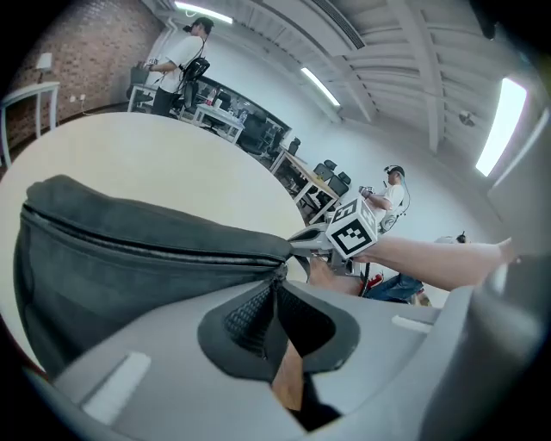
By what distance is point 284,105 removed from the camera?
3.216 m

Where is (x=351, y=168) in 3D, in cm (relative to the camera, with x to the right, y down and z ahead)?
(189.3, -122.8, 283.8)

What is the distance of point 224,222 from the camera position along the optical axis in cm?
28.6

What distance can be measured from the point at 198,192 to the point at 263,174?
0.405 metres

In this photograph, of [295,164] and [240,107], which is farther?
[240,107]

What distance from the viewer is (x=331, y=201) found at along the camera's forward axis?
2.209 m

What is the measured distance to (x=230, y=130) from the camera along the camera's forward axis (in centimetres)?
266.1

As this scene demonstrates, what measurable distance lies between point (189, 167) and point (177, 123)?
46.4cm

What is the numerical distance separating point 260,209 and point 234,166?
25.8 cm

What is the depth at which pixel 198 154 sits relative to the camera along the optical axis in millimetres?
421

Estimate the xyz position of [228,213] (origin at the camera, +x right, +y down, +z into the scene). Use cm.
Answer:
(-11.7, -1.2, 31.5)

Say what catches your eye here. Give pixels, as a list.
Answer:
- zipper (178, 252)

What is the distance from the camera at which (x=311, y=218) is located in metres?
2.876

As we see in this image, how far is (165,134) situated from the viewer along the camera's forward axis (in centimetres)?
37.7

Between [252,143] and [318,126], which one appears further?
[318,126]

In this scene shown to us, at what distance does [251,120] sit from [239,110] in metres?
1.511

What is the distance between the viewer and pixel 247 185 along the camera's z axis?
47.1cm

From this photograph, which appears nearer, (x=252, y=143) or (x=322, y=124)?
(x=252, y=143)
